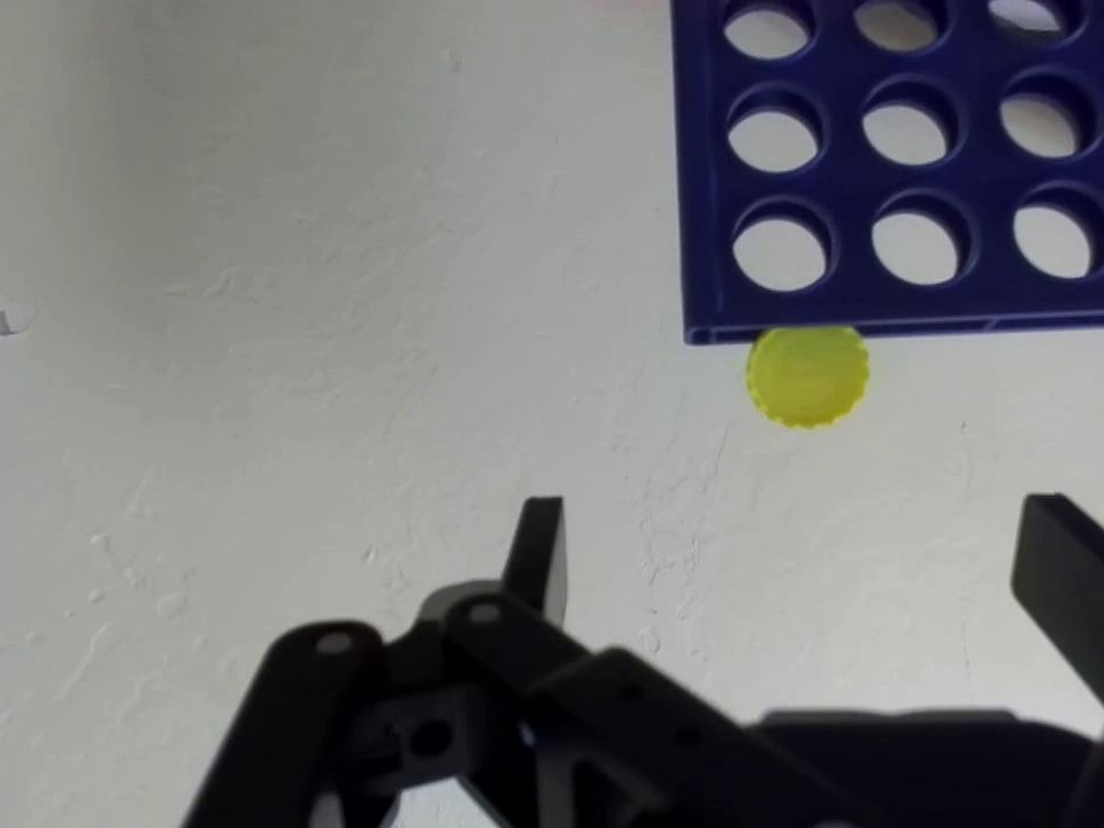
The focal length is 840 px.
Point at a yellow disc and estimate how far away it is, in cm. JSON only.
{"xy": [807, 377], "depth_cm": 21.6}
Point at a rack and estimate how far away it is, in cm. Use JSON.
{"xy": [976, 307], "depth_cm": 20.4}
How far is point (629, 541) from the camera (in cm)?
36.0
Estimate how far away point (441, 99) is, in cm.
34.6
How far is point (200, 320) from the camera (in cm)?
28.2
